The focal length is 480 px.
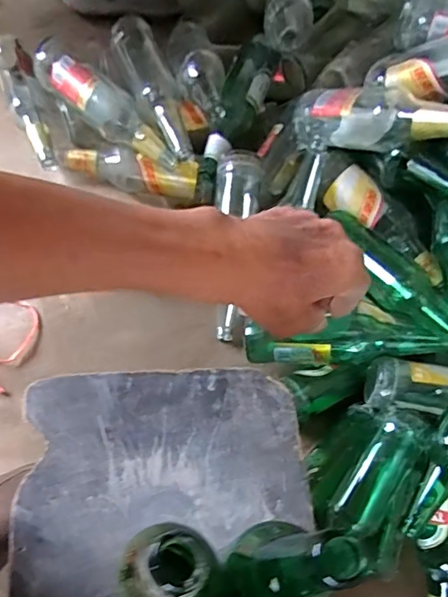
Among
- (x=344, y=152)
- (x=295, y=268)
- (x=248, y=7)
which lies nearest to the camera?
(x=295, y=268)

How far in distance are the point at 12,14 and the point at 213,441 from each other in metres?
1.052

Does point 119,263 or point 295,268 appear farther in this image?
point 295,268

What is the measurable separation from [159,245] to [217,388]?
0.896ft

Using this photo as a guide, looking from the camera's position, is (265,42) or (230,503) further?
(265,42)

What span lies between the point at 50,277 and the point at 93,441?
266 mm

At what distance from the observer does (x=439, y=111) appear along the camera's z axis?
67.1cm

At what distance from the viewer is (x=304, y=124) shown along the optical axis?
2.773 ft

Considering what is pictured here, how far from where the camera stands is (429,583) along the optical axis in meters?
0.601

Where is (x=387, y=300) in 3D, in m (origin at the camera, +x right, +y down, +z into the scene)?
(0.209, 0.017, 0.671)

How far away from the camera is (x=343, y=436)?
0.654 meters

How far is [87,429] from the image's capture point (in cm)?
46.7

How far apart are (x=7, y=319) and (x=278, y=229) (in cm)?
55.2

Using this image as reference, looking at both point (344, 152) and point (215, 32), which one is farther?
point (215, 32)

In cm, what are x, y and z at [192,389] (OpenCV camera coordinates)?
(-3.6, 10.4, 51.2)

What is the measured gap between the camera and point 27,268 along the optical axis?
23.8 centimetres

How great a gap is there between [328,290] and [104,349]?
462mm

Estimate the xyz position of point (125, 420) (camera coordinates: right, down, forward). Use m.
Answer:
(-0.105, 0.131, 0.481)

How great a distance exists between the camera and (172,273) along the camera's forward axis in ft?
0.939

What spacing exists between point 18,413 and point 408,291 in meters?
0.568

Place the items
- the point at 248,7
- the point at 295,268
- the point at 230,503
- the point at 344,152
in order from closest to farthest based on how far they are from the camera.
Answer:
the point at 295,268, the point at 230,503, the point at 344,152, the point at 248,7

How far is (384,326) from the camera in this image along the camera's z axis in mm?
674

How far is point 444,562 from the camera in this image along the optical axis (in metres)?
0.588
